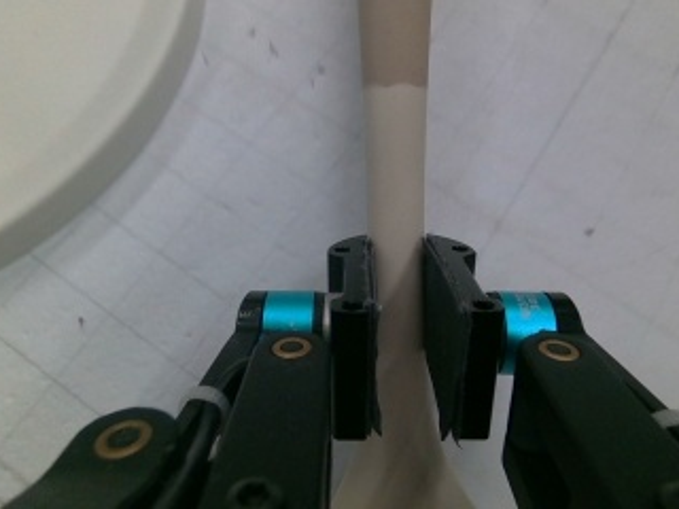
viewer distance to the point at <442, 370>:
82 mm
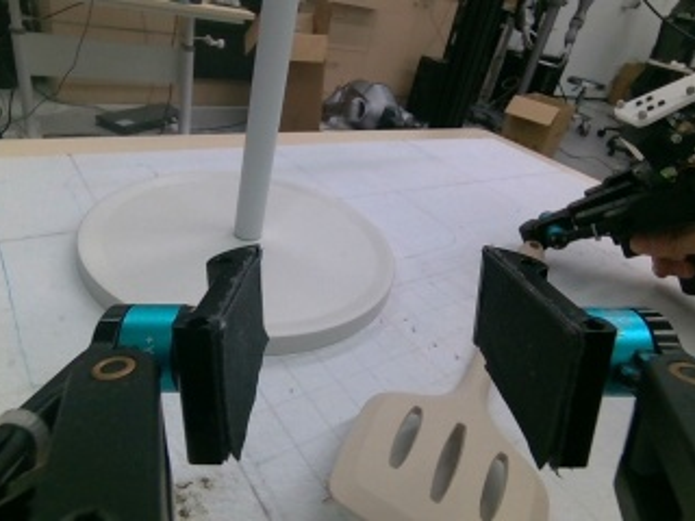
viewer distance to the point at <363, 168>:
512 mm
